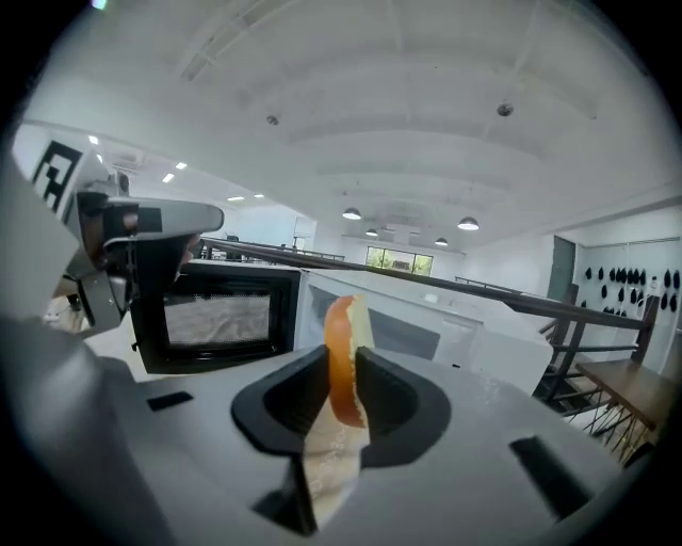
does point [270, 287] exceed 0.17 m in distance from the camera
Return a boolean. True
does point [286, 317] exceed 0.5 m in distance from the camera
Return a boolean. False
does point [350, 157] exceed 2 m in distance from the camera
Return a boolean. True
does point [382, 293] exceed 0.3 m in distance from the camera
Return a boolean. False
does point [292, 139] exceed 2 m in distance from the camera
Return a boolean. True
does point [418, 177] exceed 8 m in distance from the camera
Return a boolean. False
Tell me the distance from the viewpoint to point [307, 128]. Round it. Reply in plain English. By my estimate, point [307, 128] is 2.7 m from the camera.
